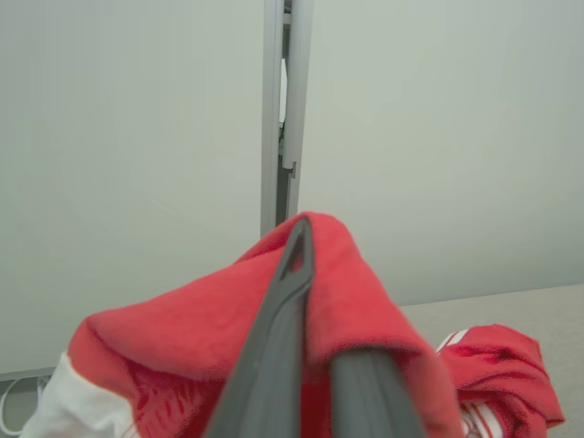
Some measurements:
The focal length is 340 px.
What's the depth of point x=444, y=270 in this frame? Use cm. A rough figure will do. around 83 cm
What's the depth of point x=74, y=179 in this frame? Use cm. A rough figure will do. around 56 cm
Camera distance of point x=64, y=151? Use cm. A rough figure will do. around 54 cm
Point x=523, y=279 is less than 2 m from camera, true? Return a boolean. true
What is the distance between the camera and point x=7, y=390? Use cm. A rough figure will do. around 73 cm
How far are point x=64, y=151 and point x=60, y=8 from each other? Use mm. around 203 mm
